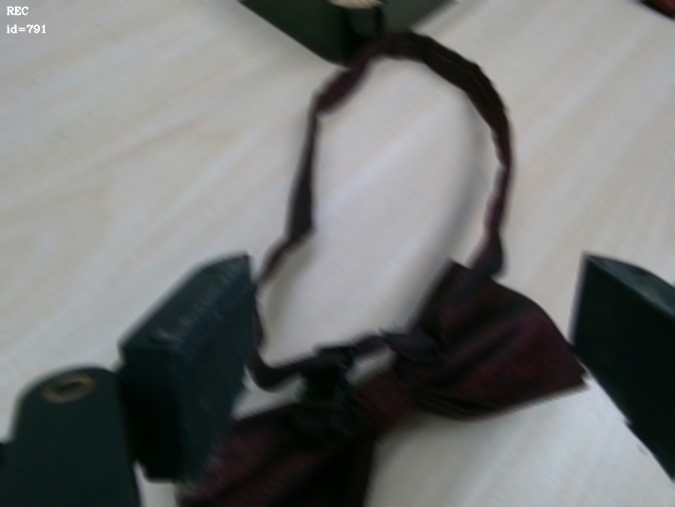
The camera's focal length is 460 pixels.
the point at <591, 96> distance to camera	8.8 in
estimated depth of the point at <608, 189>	7.6 in
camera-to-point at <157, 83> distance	8.2 in
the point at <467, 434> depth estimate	5.6 in
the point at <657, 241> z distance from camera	7.1 in
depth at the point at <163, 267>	6.5 in
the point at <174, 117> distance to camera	7.8 in
